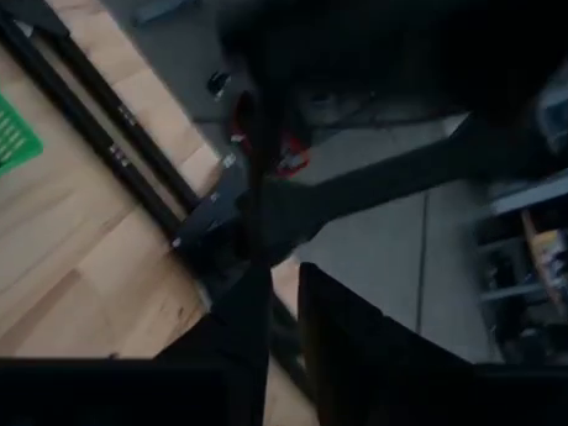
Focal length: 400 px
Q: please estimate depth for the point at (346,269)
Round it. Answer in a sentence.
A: It's roughly 2.6 metres from the lens.
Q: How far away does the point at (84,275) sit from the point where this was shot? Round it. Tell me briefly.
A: Roughly 0.4 metres.
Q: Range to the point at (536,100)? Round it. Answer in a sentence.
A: I'd say 0.1 metres.
